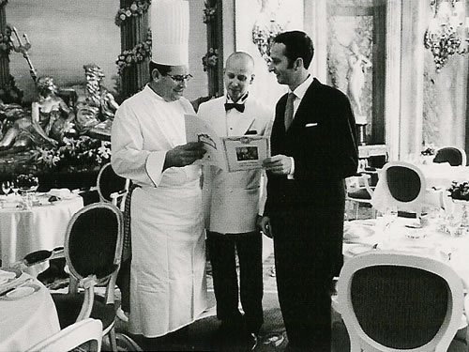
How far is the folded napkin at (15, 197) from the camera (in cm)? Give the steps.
Edges: (5, 198), (22, 198)
Real span ≈ 14.3 cm
Apparent span = 22 - 5 = 17 px
Focal length ≈ 560 px
Distance from the camera = focal length · real span / apparent span = 560 · 14.3 / 17 = 471.1 cm
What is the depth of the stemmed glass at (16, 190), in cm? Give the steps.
Edges: (15, 183), (15, 196)
Real span ≈ 11.9 cm
Apparent span = 196 - 183 = 13 px
Distance from the camera = focal length · real span / apparent span = 560 · 11.9 / 13 = 512.6 cm
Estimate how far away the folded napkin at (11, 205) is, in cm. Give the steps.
Edges: (0, 205), (19, 205)
Real span ≈ 16.1 cm
Apparent span = 19 - 0 = 19 px
Distance from the camera = focal length · real span / apparent span = 560 · 16.1 / 19 = 474.5 cm
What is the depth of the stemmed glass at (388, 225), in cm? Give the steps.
Edges: (385, 212), (382, 244)
Real span ≈ 17.0 cm
Apparent span = √((385 - 382)² + (244 - 212)²) = 32 px
Distance from the camera = focal length · real span / apparent span = 560 · 17.0 / 32 = 297.5 cm
